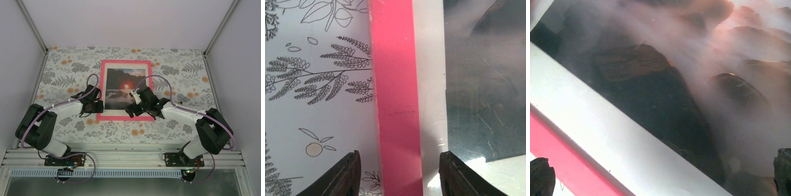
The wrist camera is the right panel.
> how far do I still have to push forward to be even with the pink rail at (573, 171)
4.5cm
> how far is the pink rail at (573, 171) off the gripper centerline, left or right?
left by 6.1cm
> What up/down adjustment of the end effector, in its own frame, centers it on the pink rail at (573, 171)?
down by 4.8cm
